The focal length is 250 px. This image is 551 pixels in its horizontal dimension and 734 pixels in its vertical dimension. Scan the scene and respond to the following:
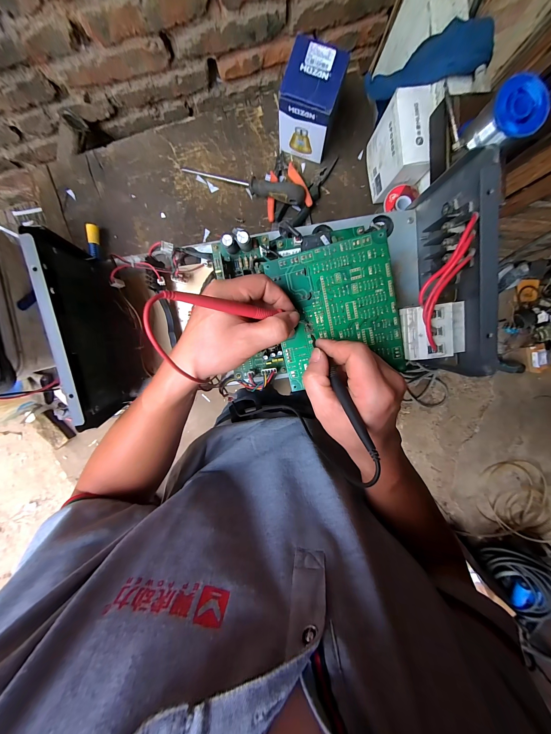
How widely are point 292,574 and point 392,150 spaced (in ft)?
1.84

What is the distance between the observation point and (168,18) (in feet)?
1.37

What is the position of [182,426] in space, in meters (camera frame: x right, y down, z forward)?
(-0.111, 0.071, 0.293)

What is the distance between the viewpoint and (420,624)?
0.631 feet

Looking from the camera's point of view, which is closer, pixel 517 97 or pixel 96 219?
pixel 517 97

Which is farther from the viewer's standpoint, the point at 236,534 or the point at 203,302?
the point at 236,534

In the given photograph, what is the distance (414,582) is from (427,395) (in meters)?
1.18

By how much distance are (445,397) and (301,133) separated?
1243 millimetres

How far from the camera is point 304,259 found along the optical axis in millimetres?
252

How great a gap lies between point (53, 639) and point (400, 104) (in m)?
0.65

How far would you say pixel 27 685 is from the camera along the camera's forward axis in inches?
5.13

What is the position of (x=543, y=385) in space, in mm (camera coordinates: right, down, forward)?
(1174, 82, 1084)

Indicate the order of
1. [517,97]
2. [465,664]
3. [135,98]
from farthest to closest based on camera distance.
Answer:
[135,98]
[517,97]
[465,664]

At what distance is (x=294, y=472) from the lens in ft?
0.98

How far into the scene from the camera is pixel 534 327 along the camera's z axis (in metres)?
1.04

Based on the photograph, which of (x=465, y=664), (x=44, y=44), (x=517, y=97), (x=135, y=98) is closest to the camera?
(x=465, y=664)

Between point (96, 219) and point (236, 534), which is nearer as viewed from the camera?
point (236, 534)

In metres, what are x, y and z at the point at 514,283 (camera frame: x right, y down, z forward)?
(0.970, -0.339, 1.005)

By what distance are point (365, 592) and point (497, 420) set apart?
4.448 feet

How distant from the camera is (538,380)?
42.86 inches

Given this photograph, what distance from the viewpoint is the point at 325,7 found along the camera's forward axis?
454 mm

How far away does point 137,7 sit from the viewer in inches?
15.56

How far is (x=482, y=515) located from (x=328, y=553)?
55.07 inches
